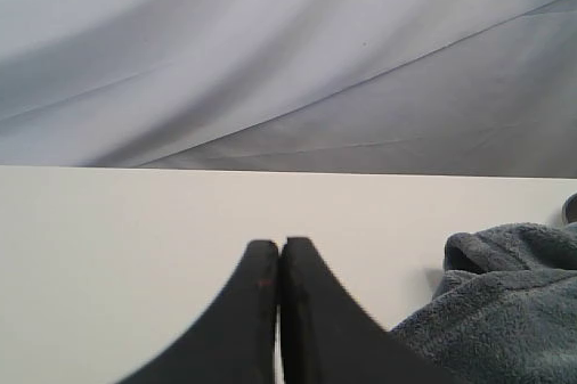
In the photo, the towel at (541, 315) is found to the right of the gripper.
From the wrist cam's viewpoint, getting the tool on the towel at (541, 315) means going down.
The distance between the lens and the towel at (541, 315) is 22.5 centimetres.
